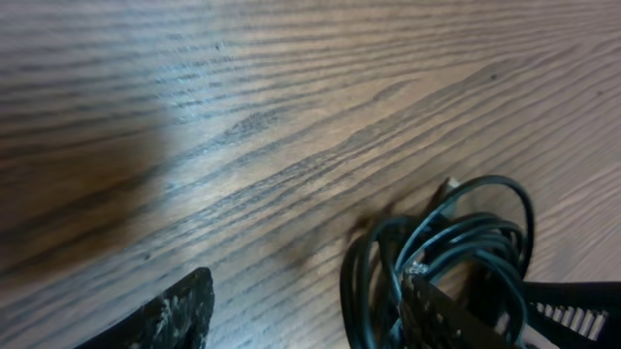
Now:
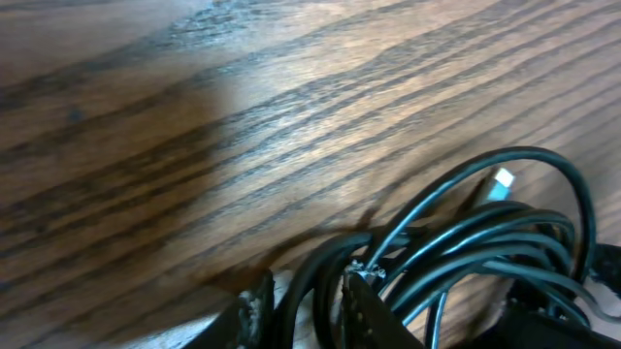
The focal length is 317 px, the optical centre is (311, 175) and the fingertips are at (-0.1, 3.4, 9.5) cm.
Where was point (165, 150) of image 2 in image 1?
[220, 205]
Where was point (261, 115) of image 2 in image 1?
[278, 180]
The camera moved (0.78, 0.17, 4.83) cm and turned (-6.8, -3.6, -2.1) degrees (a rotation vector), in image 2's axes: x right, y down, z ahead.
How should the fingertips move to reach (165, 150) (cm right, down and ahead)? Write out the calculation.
In image 1: (220, 205)
Lens distortion: small
Without the rotation = (220, 205) rotated by (6.8, 3.6, 2.1) degrees = (241, 164)
Shift in x = 241 - 165 = 76 px
Pixels from centre = 241 - 311 = -70 px
Depth = (focal length × move right - pixels from centre × move ahead) / shift = (317 × 0.78 - (-70) × 4.83) / 76 = (247.26 - (-338.1)) / 76 = 585.36 / 76 = 7.7 cm
Right of the camera = (x - centre x) × depth / focal length = (165 - 311) × 7.7 / 317 = -3.5 cm
Down from the camera = (y - centre y) × depth / focal length = (150 - 175) × 7.7 / 317 = -0.6 cm
Offset = (right, down, depth) - fingertips = (-3.5, -0.6, 7.7) - (-0.1, 3.4, 9.5) = (-3.4, -4.0, -1.8) cm
Between the fingers? no
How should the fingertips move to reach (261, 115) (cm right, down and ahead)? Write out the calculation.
In image 1: (278, 180)
Lens distortion: small
Without the rotation = (278, 180) rotated by (6.8, 3.6, 2.1) degrees = (298, 141)
Shift in x = 298 - 261 = 37 px
Pixels from centre = 298 - 311 = -13 px
Depth = (focal length × move right - pixels from centre × move ahead) / shift = (317 × 0.78 - (-13) × 4.83) / 37 = (247.26 - (-62.79)) / 37 = 310.05 / 37 = 8.4 cm
Right of the camera = (x - centre x) × depth / focal length = (261 - 311) × 8.4 / 317 = -1.3 cm
Down from the camera = (y - centre y) × depth / focal length = (115 - 175) × 8.4 / 317 = -1.6 cm
Offset = (right, down, depth) - fingertips = (-1.3, -1.6, 8.4) - (-0.1, 3.4, 9.5) = (-1.2, -5.0, -1.1) cm
Between the fingers? no
